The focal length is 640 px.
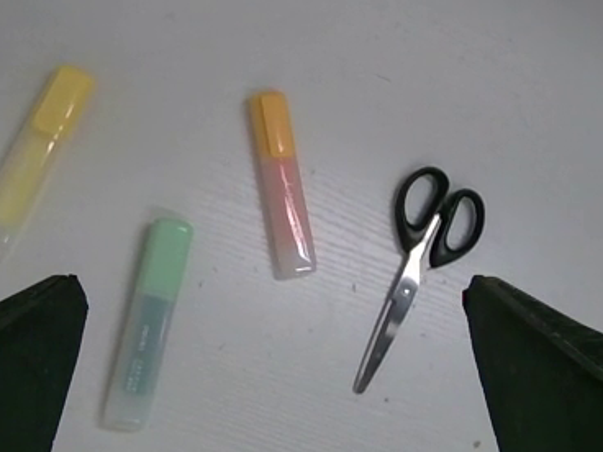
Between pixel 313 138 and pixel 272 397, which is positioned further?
pixel 313 138

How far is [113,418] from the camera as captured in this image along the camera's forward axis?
0.346m

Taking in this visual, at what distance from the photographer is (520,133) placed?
47.2 centimetres

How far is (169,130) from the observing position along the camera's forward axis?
1.276 ft

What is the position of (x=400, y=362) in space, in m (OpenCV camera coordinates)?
(0.063, 0.087, 0.410)

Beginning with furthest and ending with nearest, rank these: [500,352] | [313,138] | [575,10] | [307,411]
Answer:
[575,10], [313,138], [307,411], [500,352]

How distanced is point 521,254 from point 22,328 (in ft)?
1.295

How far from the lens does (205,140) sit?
395mm

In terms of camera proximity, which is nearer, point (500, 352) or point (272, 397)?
point (500, 352)

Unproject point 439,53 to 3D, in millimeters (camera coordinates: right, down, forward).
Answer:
(100, -125, 462)

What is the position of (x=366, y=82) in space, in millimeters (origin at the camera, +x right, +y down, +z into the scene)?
(44, -98, 438)

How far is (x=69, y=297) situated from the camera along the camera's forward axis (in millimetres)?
143

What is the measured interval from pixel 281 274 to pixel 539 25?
0.953 feet

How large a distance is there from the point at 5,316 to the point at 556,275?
1.374ft

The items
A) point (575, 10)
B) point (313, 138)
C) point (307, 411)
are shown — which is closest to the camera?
point (307, 411)

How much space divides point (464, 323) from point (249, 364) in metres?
0.149

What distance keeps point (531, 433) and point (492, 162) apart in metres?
0.370

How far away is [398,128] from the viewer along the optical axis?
440 mm

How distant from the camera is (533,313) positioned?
0.115 meters

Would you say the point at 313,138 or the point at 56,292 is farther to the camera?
the point at 313,138

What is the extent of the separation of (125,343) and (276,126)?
0.514 feet

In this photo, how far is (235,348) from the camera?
1.244 feet

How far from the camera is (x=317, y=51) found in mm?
431
